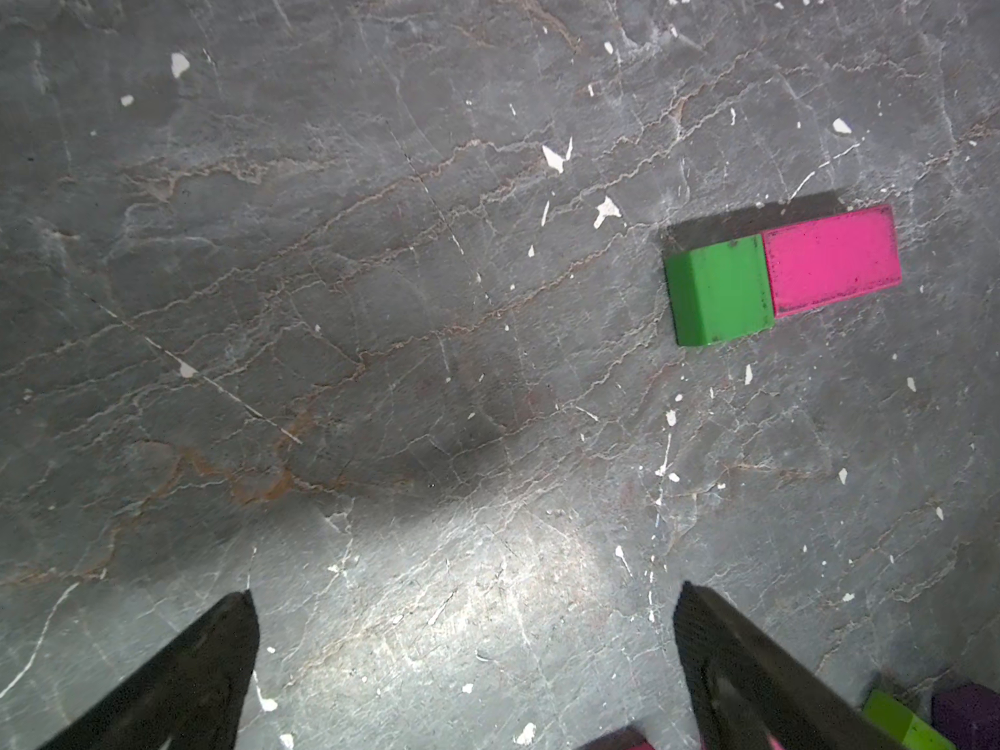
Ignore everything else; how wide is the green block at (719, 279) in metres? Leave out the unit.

0.032

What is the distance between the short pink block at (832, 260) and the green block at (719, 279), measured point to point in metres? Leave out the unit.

0.049

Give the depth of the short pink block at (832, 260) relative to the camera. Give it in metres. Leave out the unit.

0.156

